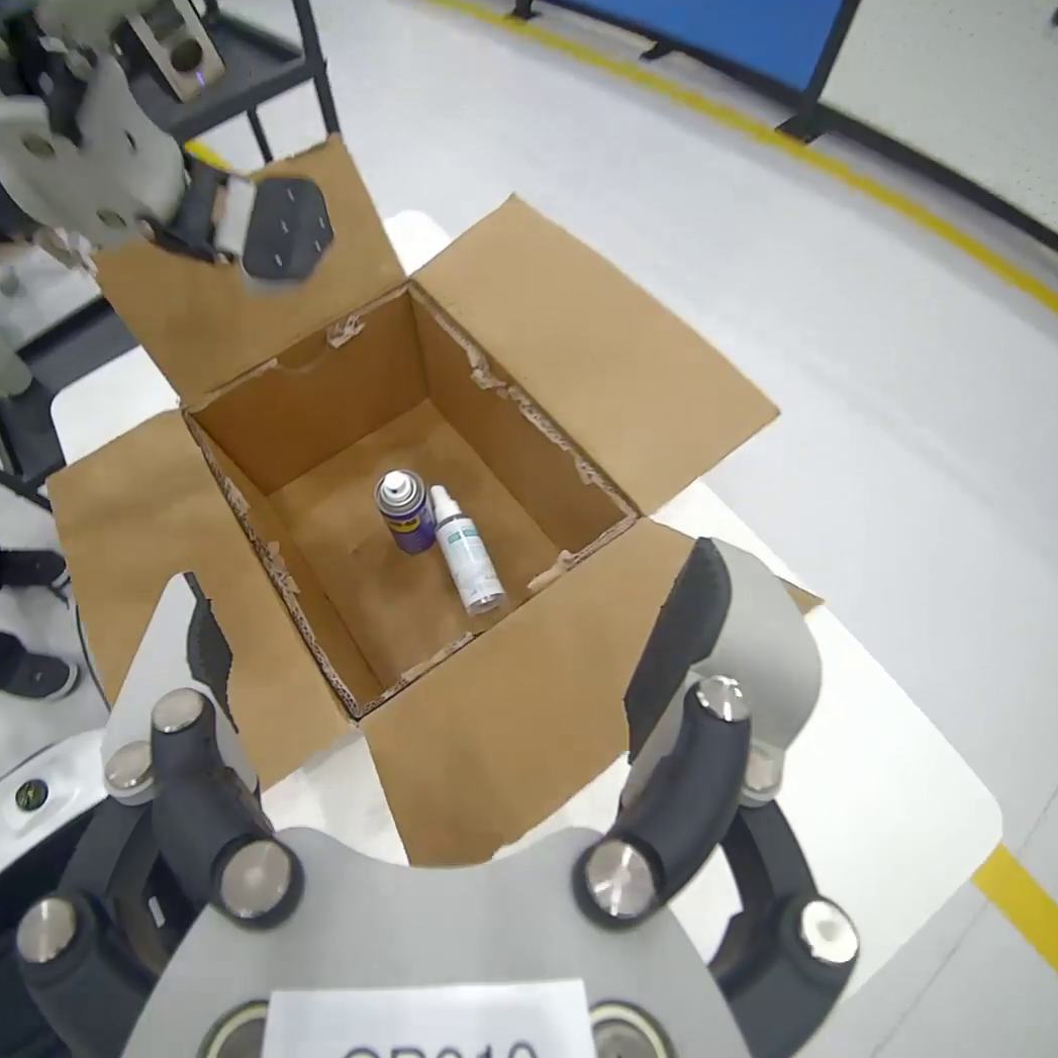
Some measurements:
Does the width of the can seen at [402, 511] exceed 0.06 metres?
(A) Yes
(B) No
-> B
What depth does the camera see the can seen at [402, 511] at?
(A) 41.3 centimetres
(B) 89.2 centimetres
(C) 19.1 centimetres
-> A
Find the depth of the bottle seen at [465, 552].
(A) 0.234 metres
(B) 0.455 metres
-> B
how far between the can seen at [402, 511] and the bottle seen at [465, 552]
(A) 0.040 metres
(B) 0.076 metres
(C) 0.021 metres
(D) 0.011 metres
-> B
